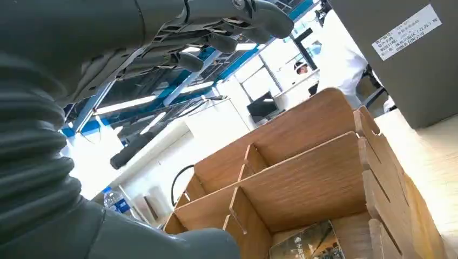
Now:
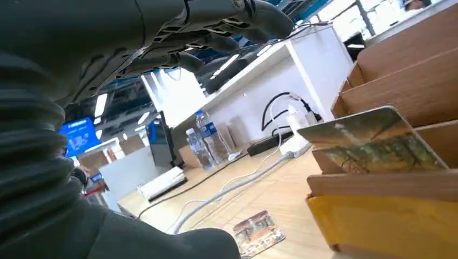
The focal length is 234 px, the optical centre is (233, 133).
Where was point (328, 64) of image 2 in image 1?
[228, 134]
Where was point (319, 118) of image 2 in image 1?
hidden
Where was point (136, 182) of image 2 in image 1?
out of view
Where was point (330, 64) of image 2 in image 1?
[230, 134]
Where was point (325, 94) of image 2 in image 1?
hidden
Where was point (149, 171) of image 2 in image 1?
out of view
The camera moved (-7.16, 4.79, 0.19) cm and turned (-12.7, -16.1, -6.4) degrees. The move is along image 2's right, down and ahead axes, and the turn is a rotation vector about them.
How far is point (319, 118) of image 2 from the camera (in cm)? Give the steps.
Same point in image 1: hidden, so can't triangulate
Estimated depth ≈ 56.1 cm
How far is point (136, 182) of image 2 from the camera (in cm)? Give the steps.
Same point in image 1: out of view, so can't triangulate
Estimated depth ≈ 147.1 cm
